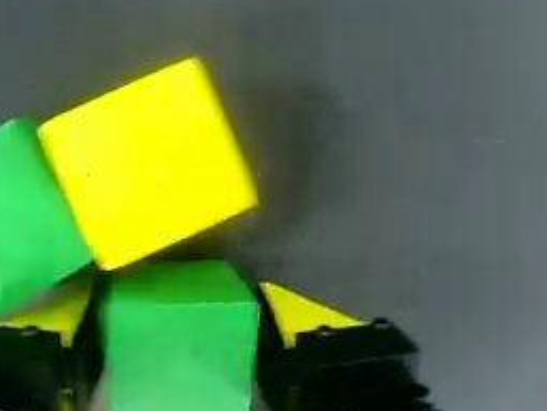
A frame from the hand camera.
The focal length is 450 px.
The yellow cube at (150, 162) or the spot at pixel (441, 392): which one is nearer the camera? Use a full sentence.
From the camera's viewpoint, the closer of the yellow cube at (150, 162) and the spot at pixel (441, 392) is the yellow cube at (150, 162).
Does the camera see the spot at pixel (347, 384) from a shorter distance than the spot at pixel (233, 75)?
Yep.
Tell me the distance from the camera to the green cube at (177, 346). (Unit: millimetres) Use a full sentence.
Along the camera's viewing axis, the green cube at (177, 346) is 87mm out.
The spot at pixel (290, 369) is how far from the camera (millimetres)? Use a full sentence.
The estimated depth of the spot at pixel (290, 369) from the camera is 77mm.
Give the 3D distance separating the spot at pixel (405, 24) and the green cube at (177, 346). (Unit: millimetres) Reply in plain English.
Straight-line distance, the spot at pixel (405, 24) to the green cube at (177, 346): 99mm.
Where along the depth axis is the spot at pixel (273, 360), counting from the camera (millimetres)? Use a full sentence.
The spot at pixel (273, 360) appears at a camera distance of 88mm.
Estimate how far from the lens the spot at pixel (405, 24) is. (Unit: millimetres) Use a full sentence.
The estimated depth of the spot at pixel (405, 24) from the camera is 114mm.
